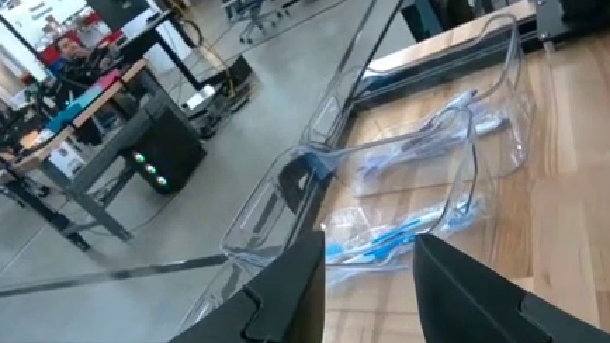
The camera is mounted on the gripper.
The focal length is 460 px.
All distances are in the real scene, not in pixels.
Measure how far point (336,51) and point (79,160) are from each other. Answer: about 2.22 m
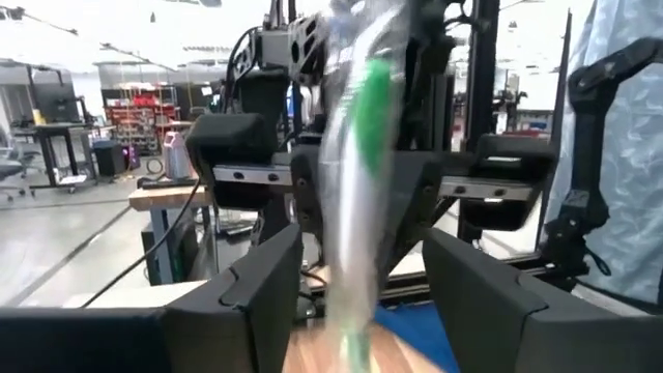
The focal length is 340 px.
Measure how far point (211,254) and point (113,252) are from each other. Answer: about 1.18 m
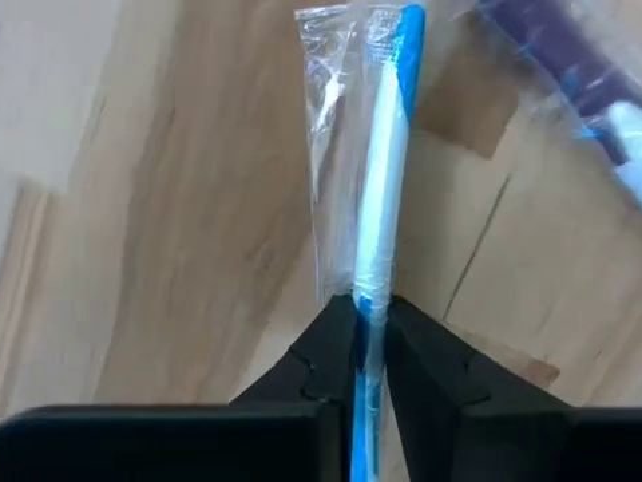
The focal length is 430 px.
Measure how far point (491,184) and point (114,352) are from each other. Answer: about 0.09 m
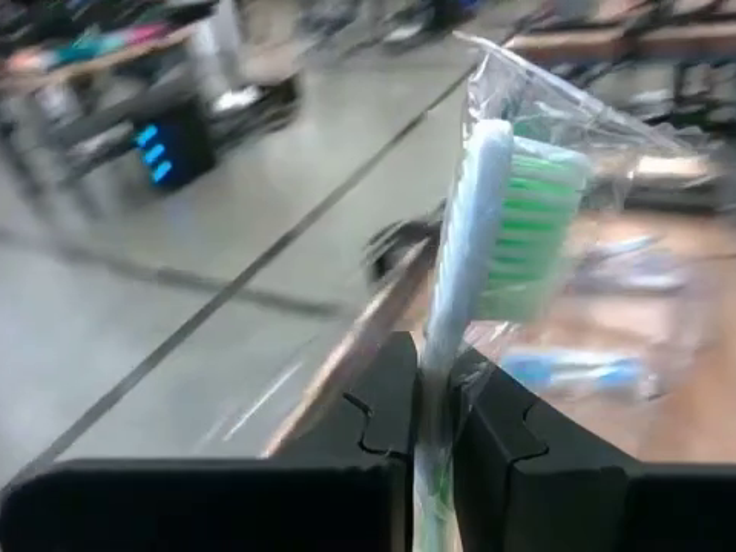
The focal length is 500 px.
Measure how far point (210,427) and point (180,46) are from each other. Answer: about 3.01 m
